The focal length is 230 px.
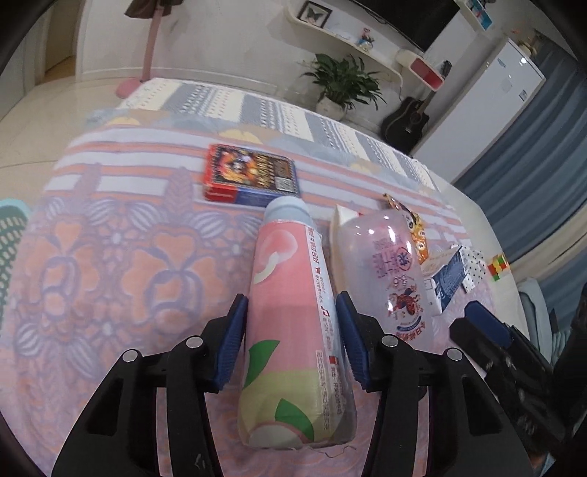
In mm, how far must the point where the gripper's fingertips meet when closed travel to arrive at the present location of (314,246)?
35

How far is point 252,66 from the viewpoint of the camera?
1.144 m

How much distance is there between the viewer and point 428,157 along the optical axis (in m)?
1.674

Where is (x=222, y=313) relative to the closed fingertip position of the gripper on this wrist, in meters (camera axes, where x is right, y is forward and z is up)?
(-0.049, 0.015, -0.014)

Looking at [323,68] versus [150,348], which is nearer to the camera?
[150,348]

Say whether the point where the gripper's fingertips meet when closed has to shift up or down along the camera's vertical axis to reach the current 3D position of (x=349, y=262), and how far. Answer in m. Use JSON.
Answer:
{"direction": "up", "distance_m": 0.021}

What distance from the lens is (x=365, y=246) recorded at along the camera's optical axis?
0.151 metres

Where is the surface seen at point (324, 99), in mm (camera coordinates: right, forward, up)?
(197, 1262, 935)

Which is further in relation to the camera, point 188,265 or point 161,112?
point 161,112

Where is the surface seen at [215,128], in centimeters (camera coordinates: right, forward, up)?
(-9.9, 25.0, 14.5)

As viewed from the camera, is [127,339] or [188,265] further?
[188,265]

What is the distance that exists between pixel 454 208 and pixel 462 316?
12.83 inches

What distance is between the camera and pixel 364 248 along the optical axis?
0.151 meters

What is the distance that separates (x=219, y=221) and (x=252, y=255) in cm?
4.0

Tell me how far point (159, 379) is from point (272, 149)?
0.270 meters

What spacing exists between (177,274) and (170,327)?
0.039m

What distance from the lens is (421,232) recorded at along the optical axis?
0.306 metres

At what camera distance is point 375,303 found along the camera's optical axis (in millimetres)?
145

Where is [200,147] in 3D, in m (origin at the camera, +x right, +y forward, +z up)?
(-0.101, 0.215, 0.103)

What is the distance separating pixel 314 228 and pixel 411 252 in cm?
7.5

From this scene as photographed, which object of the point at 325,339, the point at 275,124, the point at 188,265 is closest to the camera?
the point at 325,339

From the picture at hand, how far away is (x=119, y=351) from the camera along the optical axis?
0.323ft

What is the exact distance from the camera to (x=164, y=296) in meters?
0.132

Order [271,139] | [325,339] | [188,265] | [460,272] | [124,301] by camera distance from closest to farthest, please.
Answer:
[325,339] → [124,301] → [188,265] → [460,272] → [271,139]

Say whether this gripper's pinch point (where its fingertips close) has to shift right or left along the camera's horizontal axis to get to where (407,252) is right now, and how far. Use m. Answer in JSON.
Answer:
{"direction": "right", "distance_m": 0.083}

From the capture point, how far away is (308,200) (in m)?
0.245

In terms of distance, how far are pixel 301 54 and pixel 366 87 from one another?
19.22 inches
